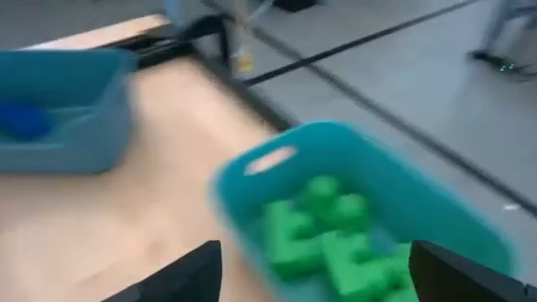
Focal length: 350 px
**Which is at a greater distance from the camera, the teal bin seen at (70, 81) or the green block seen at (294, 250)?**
teal bin

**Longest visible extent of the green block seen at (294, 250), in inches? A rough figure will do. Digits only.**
3

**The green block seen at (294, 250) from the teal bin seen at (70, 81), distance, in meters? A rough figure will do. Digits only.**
0.36

